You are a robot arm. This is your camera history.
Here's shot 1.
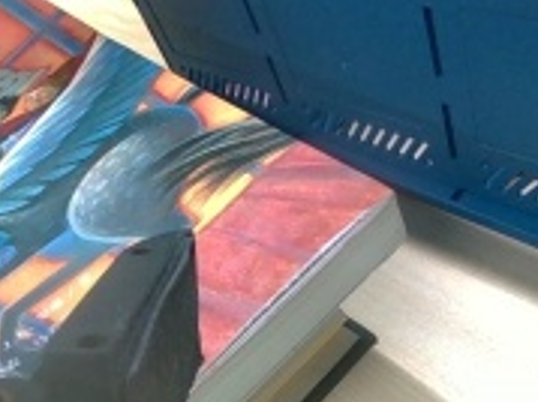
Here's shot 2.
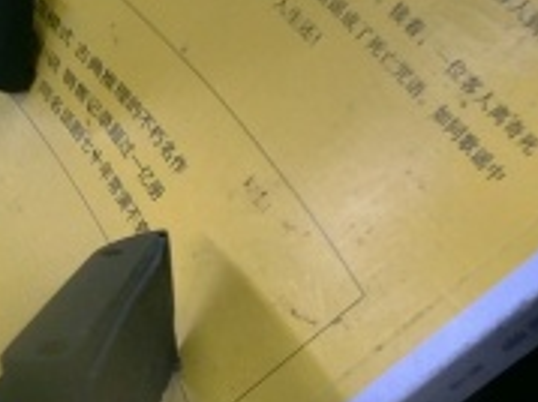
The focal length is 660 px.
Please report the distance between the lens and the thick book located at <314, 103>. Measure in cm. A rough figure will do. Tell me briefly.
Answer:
10 centimeters from the camera.
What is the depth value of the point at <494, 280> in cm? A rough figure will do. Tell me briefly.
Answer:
Looks like 7 centimeters.
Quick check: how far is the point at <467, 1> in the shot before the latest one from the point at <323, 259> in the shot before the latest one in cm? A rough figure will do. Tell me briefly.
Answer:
approx 7 centimeters
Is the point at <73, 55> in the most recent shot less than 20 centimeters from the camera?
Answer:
yep
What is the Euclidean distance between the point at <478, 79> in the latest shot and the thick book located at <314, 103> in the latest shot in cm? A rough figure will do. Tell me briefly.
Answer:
approx 3 centimeters
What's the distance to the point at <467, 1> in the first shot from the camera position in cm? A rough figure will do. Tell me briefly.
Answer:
Maybe 16 centimeters.
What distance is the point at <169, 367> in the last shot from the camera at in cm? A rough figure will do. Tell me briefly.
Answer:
9 centimeters, roughly.
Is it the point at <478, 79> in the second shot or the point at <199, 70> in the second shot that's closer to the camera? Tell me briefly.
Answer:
The point at <478, 79> in the second shot, I think.
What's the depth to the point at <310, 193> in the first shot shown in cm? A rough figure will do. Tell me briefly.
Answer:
That's 16 centimeters.
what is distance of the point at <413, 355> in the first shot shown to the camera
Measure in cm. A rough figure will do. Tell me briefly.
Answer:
Depth: 20 centimeters.
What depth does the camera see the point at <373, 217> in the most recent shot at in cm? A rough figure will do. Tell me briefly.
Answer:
8 centimeters.
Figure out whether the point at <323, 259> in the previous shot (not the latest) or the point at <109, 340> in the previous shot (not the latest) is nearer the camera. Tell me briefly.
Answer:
The nearer one is the point at <109, 340> in the previous shot (not the latest).
